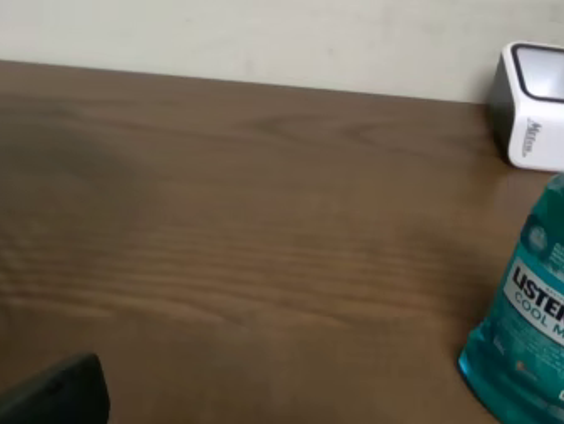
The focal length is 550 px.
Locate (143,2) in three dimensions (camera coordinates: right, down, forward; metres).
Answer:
(-0.140, -0.215, 0.574)

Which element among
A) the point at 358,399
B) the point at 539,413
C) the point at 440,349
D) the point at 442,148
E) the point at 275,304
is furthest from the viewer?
the point at 442,148

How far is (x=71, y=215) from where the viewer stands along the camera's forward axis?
408 mm

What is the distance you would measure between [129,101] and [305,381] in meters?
0.367

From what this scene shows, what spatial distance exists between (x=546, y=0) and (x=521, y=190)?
229mm

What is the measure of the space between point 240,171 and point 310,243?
0.349ft

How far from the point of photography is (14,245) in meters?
0.380

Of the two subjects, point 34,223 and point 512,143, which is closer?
point 34,223

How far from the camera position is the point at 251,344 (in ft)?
1.045

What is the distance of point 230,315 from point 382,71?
368mm

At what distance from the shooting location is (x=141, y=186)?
1.442ft

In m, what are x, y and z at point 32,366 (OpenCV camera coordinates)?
(-0.126, 0.079, 0.304)

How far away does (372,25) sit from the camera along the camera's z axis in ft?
1.860

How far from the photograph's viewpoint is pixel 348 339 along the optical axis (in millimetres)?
323

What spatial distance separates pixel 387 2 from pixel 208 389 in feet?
1.409

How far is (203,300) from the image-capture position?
0.345m

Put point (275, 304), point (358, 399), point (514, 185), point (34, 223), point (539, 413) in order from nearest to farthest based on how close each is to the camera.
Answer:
point (539, 413)
point (358, 399)
point (275, 304)
point (34, 223)
point (514, 185)

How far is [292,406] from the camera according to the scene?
11.29 inches

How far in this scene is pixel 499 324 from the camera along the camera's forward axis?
10.28 inches

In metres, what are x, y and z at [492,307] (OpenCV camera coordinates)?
(0.109, 0.049, 0.270)

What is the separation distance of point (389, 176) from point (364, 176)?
0.074ft

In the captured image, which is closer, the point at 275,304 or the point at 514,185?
the point at 275,304
